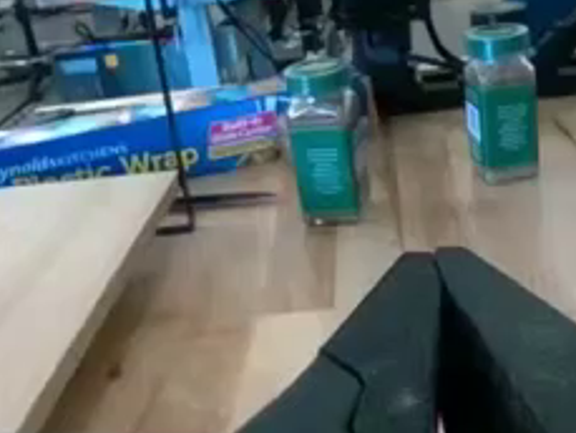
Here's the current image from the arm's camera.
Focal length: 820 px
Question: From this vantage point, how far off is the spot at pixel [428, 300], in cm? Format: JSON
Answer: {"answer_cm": 8.6}

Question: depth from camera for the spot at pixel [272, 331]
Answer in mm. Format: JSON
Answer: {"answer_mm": 455}

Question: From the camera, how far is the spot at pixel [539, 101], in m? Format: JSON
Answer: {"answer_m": 0.722}

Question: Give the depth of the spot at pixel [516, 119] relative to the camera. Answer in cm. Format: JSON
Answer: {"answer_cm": 56.0}

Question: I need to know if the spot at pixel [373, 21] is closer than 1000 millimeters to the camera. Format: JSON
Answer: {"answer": true}

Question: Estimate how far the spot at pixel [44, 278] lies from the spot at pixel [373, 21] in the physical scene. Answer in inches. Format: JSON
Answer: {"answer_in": 15.5}

